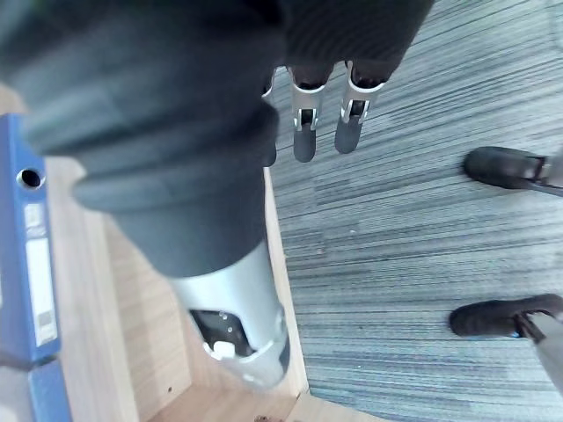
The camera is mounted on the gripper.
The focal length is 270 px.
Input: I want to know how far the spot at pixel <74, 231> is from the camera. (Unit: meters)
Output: 0.317
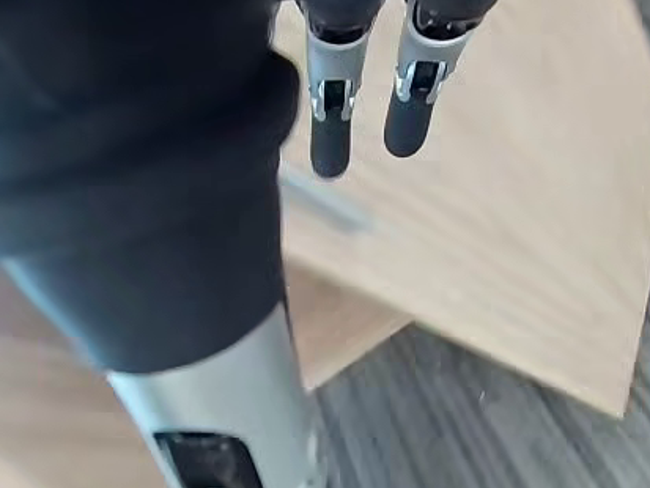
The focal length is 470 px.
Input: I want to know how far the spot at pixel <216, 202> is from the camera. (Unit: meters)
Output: 0.084
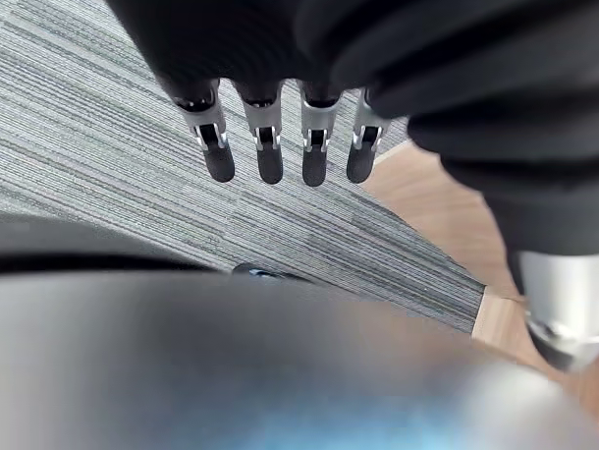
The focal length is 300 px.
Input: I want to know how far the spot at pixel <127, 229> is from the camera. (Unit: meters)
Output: 0.515
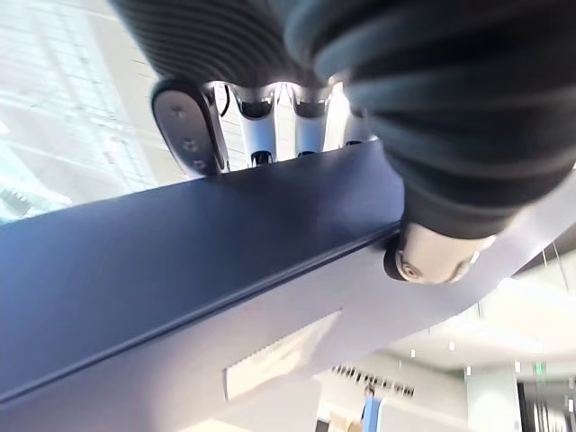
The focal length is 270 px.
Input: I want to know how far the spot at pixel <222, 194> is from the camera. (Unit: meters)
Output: 0.102
